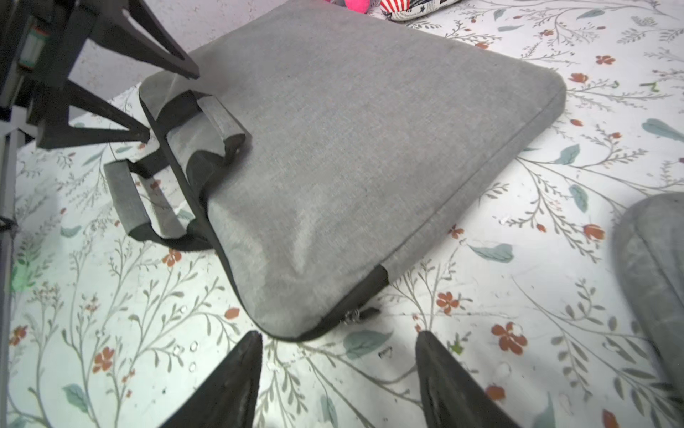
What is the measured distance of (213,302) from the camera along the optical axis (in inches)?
7.22

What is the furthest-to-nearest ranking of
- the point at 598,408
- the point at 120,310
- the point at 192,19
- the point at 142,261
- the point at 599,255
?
the point at 192,19
the point at 142,261
the point at 120,310
the point at 599,255
the point at 598,408

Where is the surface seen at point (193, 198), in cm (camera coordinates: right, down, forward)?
(-11.4, -0.9, 18.9)

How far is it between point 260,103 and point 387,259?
0.195 m

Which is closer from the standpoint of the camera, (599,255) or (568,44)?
(599,255)

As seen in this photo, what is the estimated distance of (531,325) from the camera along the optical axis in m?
0.141

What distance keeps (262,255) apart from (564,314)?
18.2 cm

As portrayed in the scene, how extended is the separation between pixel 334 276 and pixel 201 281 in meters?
0.126

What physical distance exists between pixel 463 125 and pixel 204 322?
0.778 ft

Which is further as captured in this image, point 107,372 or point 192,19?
point 192,19

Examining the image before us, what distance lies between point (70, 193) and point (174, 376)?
277mm

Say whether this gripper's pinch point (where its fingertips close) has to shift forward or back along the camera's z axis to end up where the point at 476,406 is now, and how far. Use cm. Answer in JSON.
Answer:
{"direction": "back", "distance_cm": 3.4}

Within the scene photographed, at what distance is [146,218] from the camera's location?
0.204 m

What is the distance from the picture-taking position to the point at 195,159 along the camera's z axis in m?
0.188

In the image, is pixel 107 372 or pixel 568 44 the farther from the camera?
pixel 568 44

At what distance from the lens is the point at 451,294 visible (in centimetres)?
15.7

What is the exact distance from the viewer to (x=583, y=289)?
0.145 m

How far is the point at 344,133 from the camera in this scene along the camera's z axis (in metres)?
0.194

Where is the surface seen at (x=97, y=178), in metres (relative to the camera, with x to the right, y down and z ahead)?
(-0.297, -0.038, 0.294)

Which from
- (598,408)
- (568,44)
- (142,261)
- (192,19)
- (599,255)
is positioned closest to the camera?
(598,408)

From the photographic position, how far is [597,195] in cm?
17.3

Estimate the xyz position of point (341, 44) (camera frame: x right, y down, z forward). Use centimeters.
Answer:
(0.3, -17.9, 27.6)

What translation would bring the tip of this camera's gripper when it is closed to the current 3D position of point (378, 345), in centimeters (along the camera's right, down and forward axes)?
(2.4, 2.7, 5.4)

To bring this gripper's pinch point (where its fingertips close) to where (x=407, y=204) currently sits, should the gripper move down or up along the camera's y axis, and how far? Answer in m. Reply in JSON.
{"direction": "up", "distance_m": 0.055}

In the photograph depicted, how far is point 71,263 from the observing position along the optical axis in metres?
0.230

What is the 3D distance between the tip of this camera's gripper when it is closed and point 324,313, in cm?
3.1

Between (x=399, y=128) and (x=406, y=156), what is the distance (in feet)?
0.091
